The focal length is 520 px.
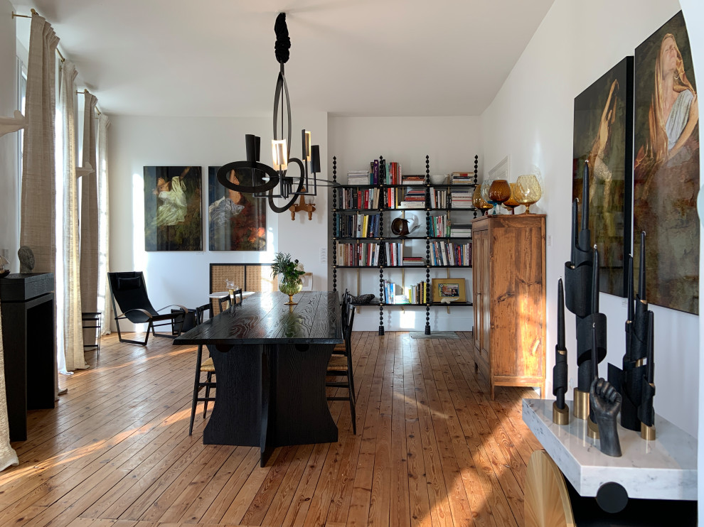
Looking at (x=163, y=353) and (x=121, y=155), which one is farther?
(x=121, y=155)

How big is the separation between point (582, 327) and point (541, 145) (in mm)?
3010

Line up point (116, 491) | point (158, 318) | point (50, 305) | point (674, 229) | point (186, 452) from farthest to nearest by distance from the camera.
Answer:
point (158, 318) → point (50, 305) → point (186, 452) → point (116, 491) → point (674, 229)

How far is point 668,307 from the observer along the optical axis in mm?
2264

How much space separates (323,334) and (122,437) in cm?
159

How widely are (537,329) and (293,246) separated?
3867 mm

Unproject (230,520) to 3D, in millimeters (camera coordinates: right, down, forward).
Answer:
(-549, 1160, 2322)

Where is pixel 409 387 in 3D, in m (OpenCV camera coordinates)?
(0.50, 1.09, 4.54)

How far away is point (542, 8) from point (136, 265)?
5972 millimetres

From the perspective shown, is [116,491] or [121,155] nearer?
[116,491]

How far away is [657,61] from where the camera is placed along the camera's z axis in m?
2.38

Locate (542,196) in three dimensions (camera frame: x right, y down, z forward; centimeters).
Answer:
(159, -56, 429)

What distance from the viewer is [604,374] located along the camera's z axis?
10.3ft

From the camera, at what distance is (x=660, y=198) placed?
7.66 ft

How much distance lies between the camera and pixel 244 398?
10.4ft

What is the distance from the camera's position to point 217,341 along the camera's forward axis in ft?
8.99

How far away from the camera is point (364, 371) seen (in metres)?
5.12

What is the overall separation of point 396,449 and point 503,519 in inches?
36.7

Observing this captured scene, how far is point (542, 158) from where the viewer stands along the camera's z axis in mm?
4316

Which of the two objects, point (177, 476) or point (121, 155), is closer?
point (177, 476)

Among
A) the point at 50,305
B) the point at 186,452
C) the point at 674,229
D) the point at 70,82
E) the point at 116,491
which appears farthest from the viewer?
the point at 70,82

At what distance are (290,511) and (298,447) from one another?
80 centimetres

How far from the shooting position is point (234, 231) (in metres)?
7.32
